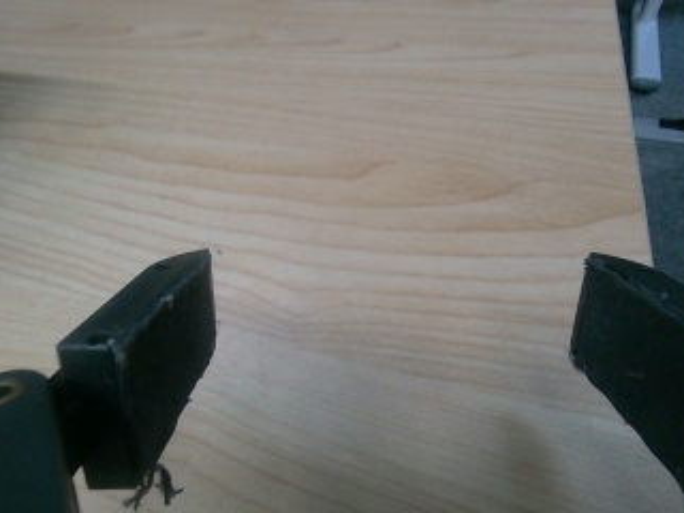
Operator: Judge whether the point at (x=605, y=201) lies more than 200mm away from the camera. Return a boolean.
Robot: False
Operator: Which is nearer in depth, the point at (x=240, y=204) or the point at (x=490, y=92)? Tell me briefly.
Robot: The point at (x=240, y=204), by the look of it.
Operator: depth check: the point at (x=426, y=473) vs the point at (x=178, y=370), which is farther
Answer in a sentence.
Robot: My answer is the point at (x=426, y=473).
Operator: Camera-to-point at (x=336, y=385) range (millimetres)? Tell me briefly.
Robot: 124mm or so.
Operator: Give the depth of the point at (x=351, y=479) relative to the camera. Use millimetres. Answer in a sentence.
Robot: The camera is 109mm from the point at (x=351, y=479).
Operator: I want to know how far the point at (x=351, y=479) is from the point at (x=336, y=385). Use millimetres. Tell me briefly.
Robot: Roughly 24mm in a straight line.
